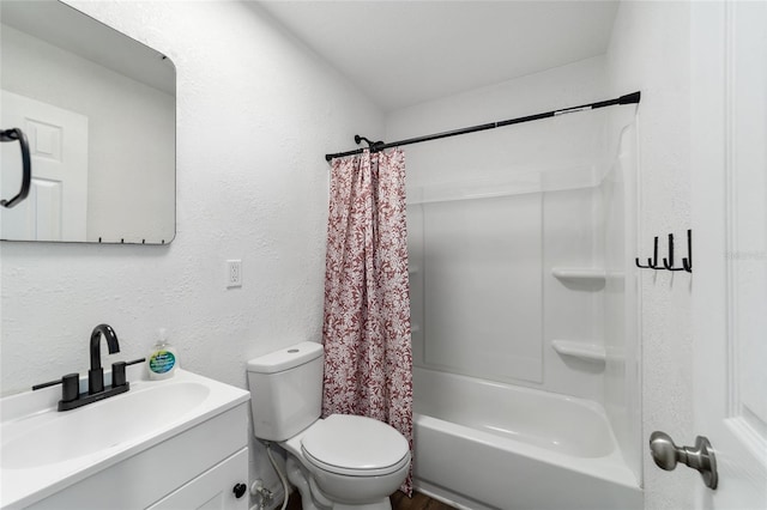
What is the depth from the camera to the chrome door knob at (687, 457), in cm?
45.5
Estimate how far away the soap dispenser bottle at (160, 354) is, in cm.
108.5
